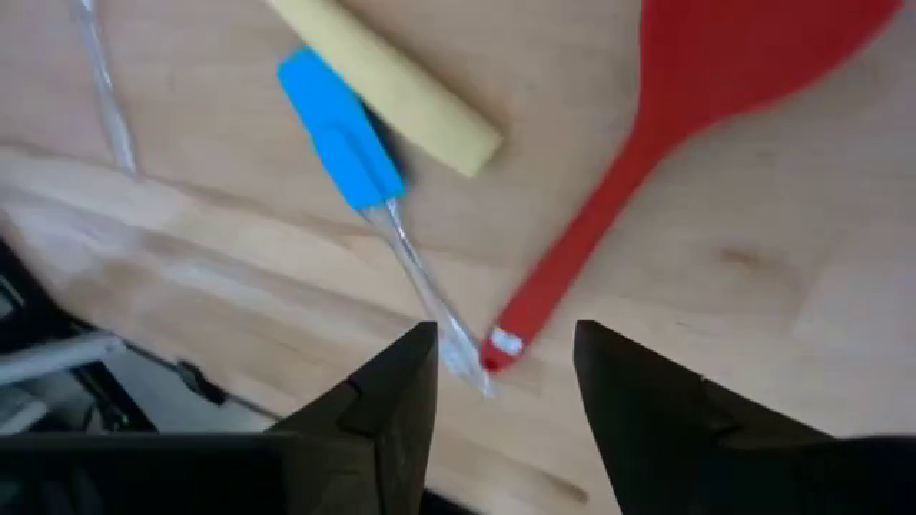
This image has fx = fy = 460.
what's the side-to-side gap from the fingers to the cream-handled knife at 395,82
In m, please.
Left by 0.030 meters.

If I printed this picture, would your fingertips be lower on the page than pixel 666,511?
No.

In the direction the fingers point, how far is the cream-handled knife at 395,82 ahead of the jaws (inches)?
2.2 inches.

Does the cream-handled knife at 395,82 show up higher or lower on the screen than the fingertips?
Higher.

